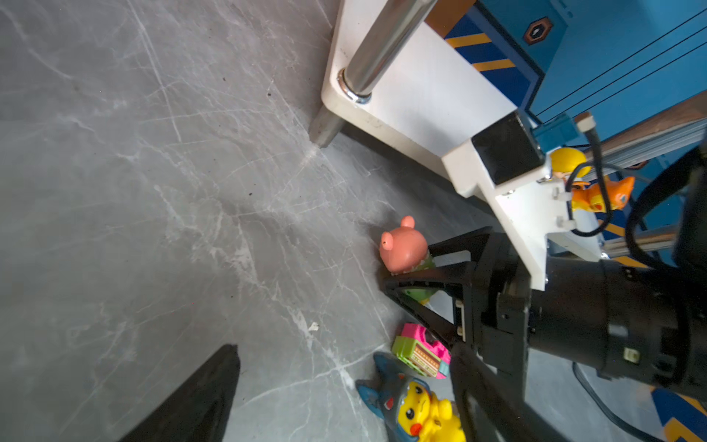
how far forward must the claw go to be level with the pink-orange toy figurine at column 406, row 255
The pink-orange toy figurine at column 406, row 255 is 10.9 cm ahead.
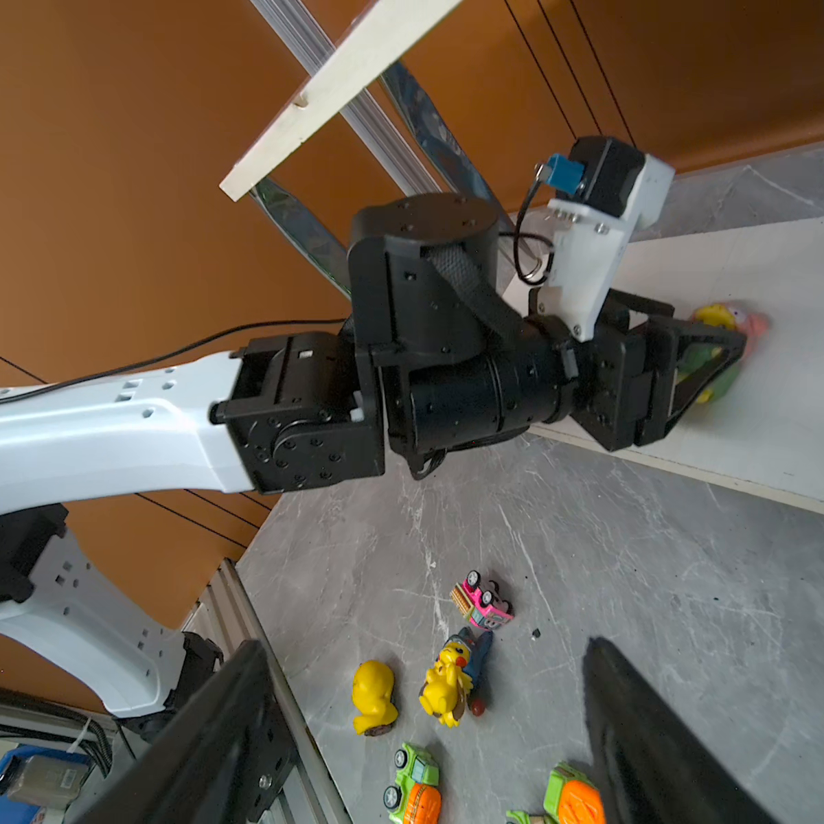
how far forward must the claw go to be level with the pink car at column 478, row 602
The pink car at column 478, row 602 is 21.2 cm ahead.
